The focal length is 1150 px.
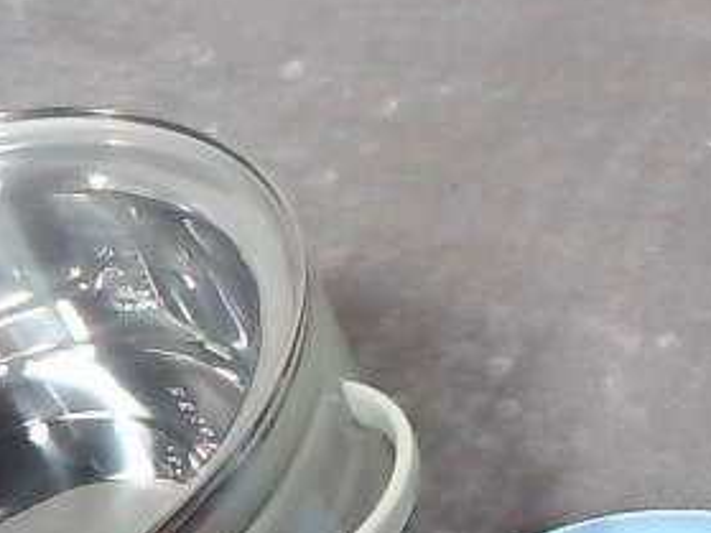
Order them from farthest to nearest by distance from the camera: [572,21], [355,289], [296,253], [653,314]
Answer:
[572,21] > [355,289] > [653,314] > [296,253]

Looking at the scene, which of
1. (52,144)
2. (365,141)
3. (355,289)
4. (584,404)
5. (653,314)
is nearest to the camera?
(52,144)

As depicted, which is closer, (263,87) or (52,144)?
(52,144)

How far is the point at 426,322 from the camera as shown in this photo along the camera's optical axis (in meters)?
0.505

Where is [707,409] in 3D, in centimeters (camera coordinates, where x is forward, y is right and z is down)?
(42.8, 13.5, 5.4)

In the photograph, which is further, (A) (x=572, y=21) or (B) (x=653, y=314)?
(A) (x=572, y=21)

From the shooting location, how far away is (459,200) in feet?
1.865

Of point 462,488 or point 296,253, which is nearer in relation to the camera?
point 296,253

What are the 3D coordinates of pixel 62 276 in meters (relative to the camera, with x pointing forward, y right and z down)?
(0.419, -0.101, 0.004)

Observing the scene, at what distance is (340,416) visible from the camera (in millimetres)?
311

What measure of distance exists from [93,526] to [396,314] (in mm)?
156

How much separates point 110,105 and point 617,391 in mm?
389

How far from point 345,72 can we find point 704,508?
0.374 m

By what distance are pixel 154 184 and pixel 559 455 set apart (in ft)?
0.579

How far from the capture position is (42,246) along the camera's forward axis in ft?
1.367

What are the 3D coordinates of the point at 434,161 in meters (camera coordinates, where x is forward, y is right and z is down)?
(0.598, 0.041, -0.054)

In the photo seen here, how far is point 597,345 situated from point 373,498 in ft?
0.591

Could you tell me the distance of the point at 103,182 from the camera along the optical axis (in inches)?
15.95

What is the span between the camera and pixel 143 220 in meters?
0.402

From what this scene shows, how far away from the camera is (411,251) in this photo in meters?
0.545

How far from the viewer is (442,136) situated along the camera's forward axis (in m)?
0.613

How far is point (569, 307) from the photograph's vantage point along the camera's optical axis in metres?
0.492
